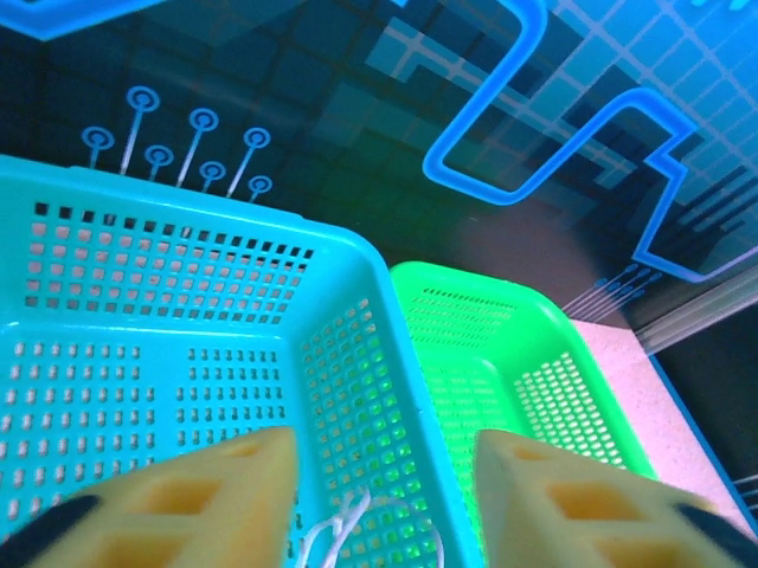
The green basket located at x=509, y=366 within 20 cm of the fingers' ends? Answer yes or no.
no

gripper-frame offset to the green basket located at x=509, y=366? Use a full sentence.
The hand-frame displacement from the fingertips to the green basket located at x=509, y=366 is 13.7 cm to the right, 24.0 cm down and 34.7 cm forward.

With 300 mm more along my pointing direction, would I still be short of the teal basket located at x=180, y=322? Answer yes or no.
no

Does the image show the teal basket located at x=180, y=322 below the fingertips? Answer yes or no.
No.

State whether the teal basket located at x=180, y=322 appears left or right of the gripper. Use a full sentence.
Compared with the jaws, the teal basket located at x=180, y=322 is off to the left.

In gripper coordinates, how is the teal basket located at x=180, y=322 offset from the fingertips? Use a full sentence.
Using the gripper's own axes, the move from the fingertips to the teal basket located at x=180, y=322 is 14.7 cm to the left, 10.1 cm down and 21.0 cm forward.

